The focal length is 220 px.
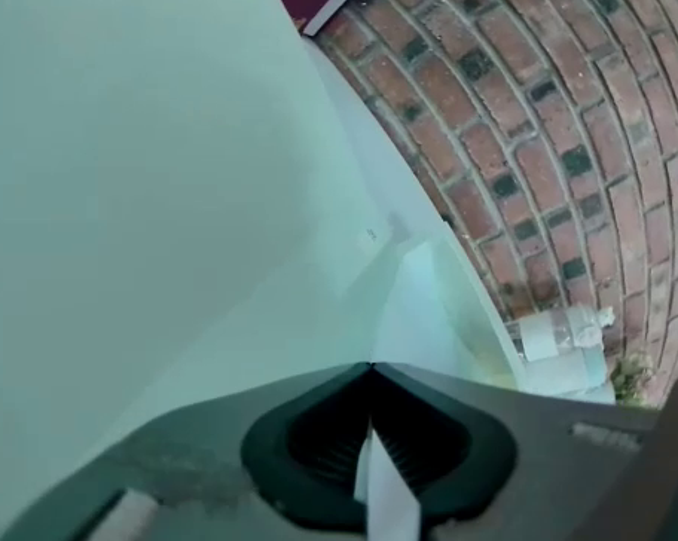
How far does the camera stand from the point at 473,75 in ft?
0.667

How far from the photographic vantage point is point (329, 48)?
0.267m

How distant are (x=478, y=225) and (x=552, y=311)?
195 mm

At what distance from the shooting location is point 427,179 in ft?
1.067

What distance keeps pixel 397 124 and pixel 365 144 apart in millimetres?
99

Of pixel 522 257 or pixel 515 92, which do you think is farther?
pixel 522 257

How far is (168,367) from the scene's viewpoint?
0.073 m

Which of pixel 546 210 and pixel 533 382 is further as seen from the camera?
pixel 533 382

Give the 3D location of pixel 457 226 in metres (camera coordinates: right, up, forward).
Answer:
(0.200, 0.073, 0.345)

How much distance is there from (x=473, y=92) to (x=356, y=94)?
0.176 metres

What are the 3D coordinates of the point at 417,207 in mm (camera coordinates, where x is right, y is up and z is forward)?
(108, 88, 292)

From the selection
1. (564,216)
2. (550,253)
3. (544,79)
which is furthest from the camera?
(550,253)

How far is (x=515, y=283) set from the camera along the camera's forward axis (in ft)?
1.124

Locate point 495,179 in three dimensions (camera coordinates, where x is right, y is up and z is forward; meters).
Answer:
(0.232, 0.134, 0.270)

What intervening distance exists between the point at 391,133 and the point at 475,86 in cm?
14.2

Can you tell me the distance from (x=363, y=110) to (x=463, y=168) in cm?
17.6

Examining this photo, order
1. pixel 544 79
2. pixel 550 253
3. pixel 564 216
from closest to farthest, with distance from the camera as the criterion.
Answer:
pixel 544 79, pixel 564 216, pixel 550 253

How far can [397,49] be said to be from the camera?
228mm

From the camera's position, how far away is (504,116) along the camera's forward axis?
0.215 meters

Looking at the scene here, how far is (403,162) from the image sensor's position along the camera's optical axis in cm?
31.4

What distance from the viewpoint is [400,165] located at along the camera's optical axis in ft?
0.990

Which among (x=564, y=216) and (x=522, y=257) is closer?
(x=564, y=216)

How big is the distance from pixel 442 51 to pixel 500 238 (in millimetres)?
304
